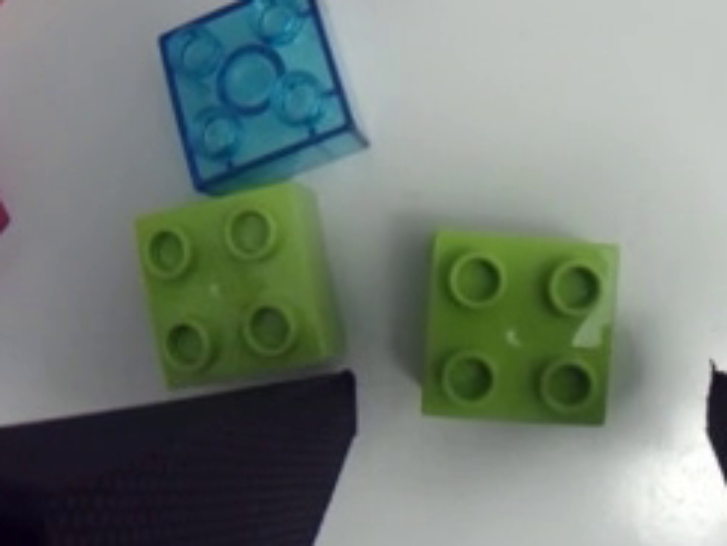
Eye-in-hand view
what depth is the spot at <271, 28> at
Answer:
115 mm
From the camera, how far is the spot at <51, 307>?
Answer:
144 mm
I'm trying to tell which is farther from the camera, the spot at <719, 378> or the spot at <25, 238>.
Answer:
The spot at <25, 238>
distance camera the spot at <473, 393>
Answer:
110 mm
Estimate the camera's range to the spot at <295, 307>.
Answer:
114 mm
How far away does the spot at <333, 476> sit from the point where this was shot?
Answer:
115 mm
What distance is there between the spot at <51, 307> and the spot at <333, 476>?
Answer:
77 mm
